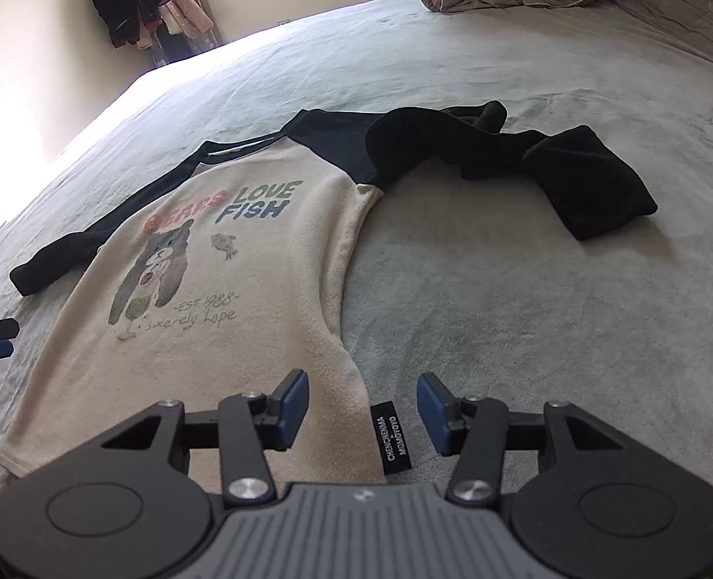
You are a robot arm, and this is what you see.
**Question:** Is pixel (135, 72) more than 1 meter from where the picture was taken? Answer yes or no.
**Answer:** Yes

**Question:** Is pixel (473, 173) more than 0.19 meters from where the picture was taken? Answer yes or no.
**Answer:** Yes

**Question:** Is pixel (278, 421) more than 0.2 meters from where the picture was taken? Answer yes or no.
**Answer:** No

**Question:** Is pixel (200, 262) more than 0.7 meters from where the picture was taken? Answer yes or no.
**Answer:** No

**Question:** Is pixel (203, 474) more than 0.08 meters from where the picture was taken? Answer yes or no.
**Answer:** Yes

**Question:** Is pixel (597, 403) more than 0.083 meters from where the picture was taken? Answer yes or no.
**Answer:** Yes

